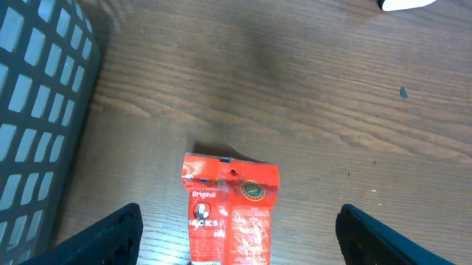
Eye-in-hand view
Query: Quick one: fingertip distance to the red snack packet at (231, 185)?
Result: Roughly 0.163 meters.
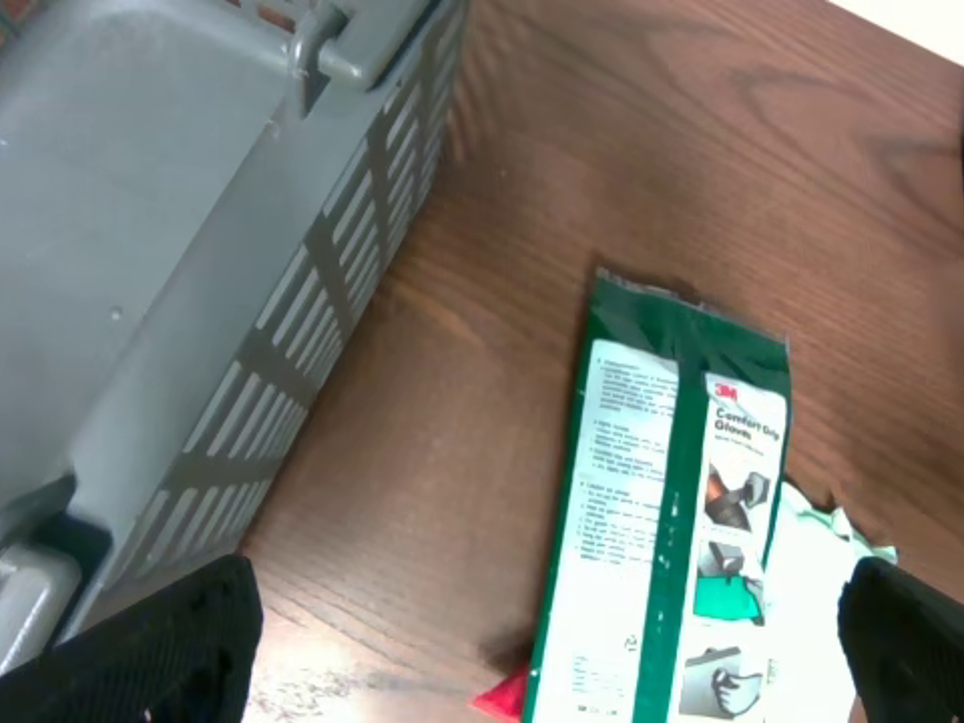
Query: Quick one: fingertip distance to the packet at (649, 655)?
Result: Roughly 0.263 meters.
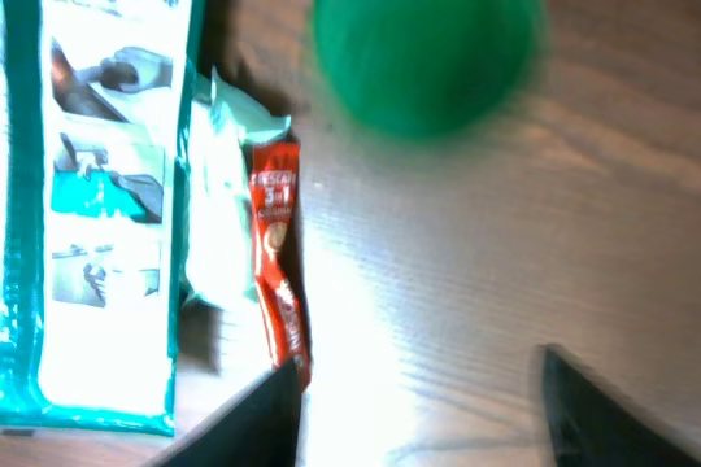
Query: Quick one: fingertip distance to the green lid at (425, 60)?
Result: Roughly 0.184 meters.
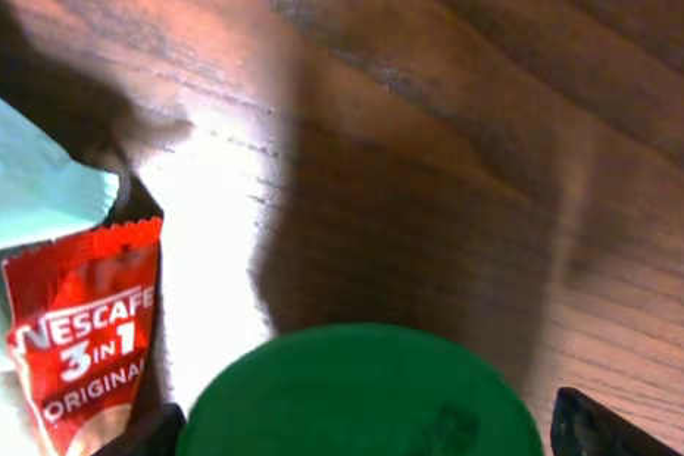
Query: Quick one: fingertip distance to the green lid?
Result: Roughly 0.006 meters.
